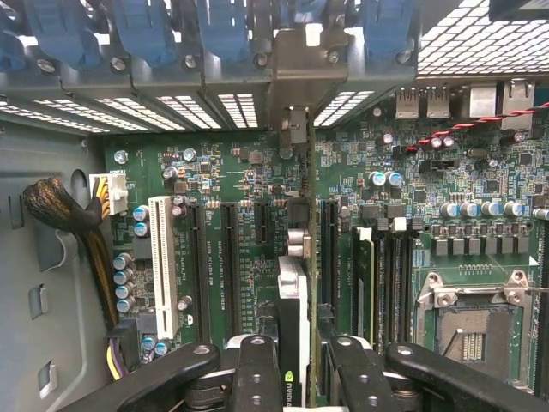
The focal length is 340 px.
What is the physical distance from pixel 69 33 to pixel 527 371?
30.2 centimetres

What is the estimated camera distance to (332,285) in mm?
213

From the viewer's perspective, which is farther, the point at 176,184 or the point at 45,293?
the point at 176,184

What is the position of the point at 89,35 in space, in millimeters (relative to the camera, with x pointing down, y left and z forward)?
(-45, 48, 87)

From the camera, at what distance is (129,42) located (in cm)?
8.3

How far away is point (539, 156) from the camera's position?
210 mm

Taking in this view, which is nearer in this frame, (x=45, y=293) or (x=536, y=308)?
(x=45, y=293)

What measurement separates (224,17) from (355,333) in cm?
19.4

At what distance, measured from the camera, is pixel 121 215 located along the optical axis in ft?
0.68

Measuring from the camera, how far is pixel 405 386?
3.53 inches

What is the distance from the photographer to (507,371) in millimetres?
223

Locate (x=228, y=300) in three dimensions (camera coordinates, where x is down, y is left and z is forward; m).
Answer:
(0.058, 0.029, 0.215)

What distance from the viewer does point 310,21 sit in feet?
0.30

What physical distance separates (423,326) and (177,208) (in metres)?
0.17

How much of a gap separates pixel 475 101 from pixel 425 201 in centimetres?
6.3

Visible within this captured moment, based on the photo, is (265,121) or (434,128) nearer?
(265,121)

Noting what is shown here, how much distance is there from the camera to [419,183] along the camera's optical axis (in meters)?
0.21

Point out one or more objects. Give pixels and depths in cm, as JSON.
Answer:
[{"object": "motherboard", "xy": [241, 258], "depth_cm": 21.3}, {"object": "processor socket", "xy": [467, 330], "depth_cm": 21.8}]
